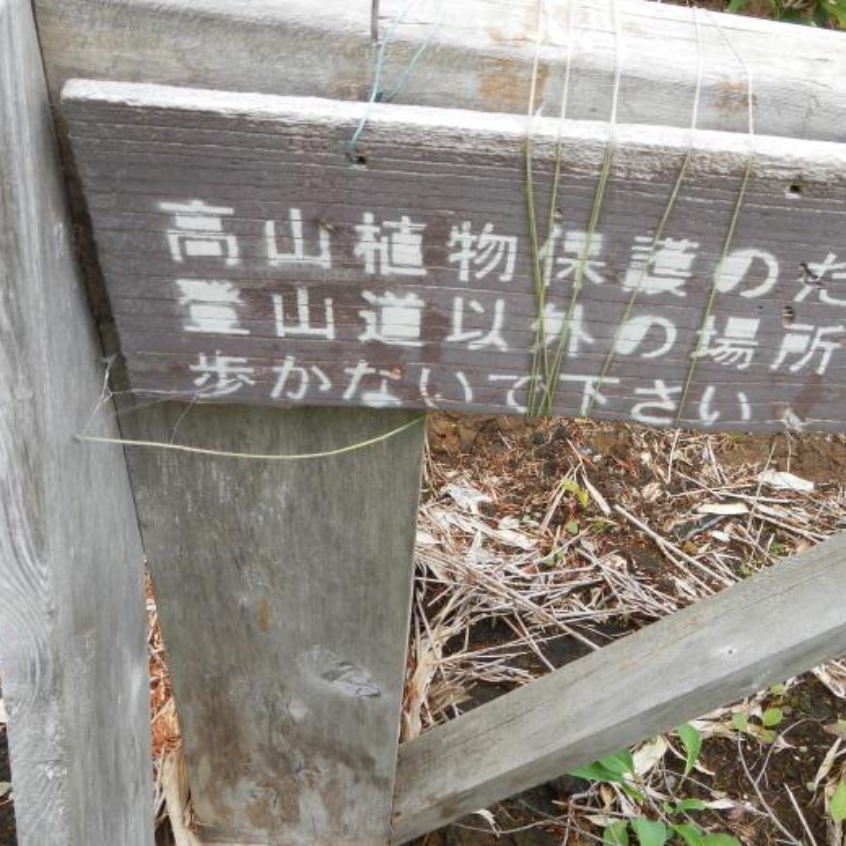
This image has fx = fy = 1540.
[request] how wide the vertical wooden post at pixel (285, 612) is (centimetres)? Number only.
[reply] 15.6
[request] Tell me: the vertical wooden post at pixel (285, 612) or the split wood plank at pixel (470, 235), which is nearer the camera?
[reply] split wood plank
